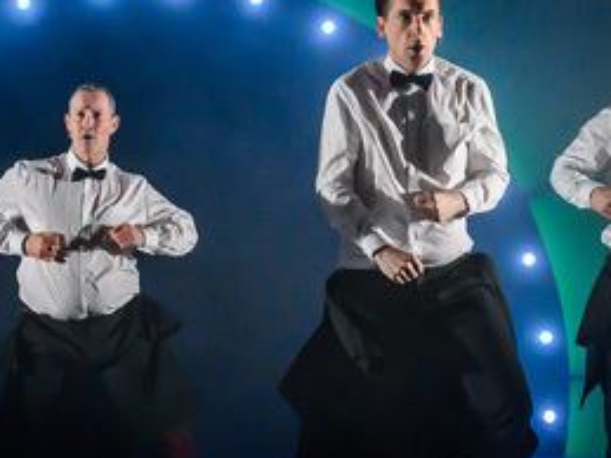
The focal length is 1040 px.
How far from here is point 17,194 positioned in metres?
4.65

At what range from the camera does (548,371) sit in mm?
6731

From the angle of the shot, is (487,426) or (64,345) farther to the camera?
(64,345)

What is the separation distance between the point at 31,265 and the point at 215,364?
2.37 m

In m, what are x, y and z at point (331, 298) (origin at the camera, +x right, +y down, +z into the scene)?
(0.08, 0.23, 3.50)

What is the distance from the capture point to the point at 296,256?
22.0 feet

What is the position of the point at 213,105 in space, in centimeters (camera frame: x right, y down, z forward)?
(-60, -81, 670)

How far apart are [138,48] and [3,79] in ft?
2.93

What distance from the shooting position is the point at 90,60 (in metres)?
6.64

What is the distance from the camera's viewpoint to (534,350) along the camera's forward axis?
6704 mm

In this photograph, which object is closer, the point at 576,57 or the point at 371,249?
the point at 371,249

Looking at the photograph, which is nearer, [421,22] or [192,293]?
[421,22]

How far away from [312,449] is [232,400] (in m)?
3.28

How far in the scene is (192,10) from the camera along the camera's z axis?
6704 millimetres

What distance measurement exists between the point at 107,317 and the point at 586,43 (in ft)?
11.5

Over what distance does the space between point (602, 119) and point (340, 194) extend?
1.93 meters

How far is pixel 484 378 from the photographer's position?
3354mm

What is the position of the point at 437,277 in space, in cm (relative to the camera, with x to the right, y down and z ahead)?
(43, 16, 348)

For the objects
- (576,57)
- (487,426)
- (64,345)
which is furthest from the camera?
(576,57)

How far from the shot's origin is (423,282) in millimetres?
3472

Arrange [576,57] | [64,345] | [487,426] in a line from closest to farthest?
[487,426], [64,345], [576,57]

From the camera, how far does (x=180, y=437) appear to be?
4.28 meters

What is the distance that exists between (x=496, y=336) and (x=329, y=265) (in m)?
3.35
